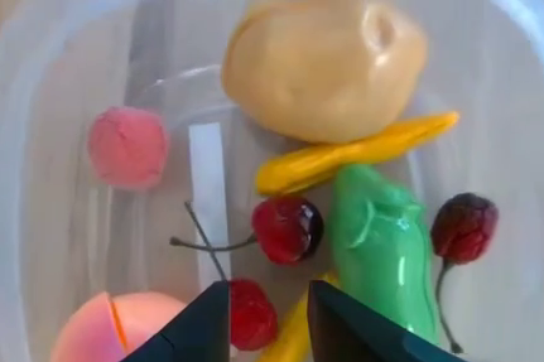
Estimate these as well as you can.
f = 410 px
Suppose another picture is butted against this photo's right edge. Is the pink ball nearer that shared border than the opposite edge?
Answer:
no
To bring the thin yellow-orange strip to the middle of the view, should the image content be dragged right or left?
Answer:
left
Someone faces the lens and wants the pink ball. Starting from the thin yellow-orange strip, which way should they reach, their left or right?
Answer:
right
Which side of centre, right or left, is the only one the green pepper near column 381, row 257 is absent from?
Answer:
left
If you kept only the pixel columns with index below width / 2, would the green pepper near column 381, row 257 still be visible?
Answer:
no
